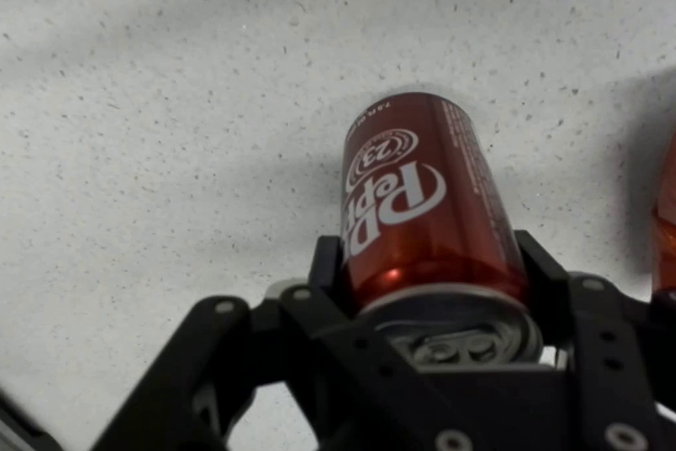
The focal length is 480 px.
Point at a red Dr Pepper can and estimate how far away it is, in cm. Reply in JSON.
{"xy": [432, 273], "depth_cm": 12.4}
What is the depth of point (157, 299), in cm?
33.2
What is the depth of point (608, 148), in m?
0.214
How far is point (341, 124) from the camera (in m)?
0.227
